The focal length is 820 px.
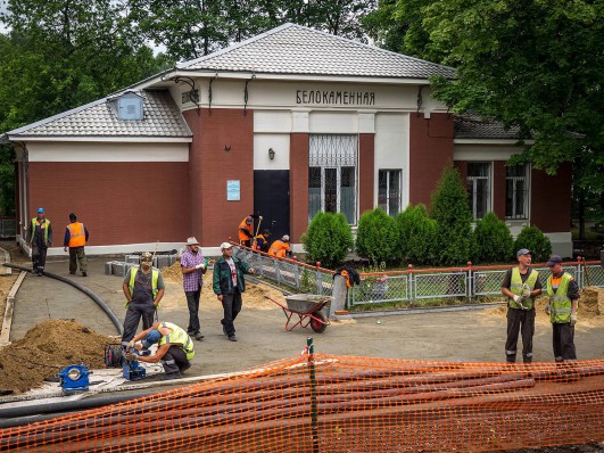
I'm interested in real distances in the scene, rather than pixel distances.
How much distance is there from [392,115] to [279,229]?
219 inches

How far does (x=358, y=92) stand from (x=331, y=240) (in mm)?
6047

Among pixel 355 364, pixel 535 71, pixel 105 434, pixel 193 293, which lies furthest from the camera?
pixel 535 71

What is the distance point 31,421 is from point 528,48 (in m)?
20.6

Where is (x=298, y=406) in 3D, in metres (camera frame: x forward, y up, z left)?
(9.92, -2.18, 0.04)

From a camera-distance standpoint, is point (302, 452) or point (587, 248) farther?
point (587, 248)

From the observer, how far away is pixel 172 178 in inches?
1081

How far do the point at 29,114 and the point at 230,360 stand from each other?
93.5 ft

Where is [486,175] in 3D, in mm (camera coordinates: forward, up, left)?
(30458, 1882, -6852)

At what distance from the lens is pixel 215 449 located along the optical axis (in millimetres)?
9440

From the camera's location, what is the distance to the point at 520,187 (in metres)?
31.0

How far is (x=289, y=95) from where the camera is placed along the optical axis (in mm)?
26642

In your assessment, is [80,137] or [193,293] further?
[80,137]

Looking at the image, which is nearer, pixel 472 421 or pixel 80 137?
pixel 472 421

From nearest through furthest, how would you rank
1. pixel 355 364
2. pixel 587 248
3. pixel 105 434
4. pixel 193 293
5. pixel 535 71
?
pixel 105 434, pixel 355 364, pixel 193 293, pixel 535 71, pixel 587 248

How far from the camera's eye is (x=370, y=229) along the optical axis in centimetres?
2465

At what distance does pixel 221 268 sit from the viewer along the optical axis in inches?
614

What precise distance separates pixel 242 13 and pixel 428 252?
88.2 feet

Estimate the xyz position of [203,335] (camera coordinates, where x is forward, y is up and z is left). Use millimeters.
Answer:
(16352, -2163, 1970)

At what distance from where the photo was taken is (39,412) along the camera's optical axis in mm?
9574

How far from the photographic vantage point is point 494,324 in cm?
1752

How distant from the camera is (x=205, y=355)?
48.0ft

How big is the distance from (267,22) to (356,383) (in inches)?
1486
